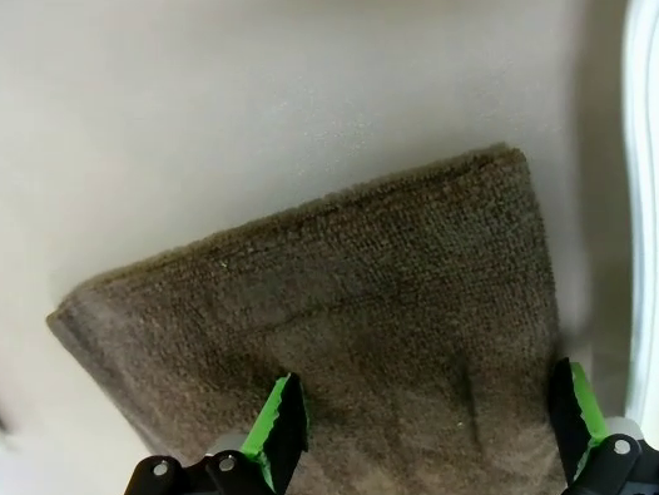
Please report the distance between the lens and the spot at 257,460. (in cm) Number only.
9.2

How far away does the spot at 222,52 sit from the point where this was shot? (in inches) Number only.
4.4

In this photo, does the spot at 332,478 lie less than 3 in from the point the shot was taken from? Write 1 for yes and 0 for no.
0

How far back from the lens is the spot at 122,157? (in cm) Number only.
12.6

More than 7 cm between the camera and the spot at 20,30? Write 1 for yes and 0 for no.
1

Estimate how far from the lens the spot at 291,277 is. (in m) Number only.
0.131

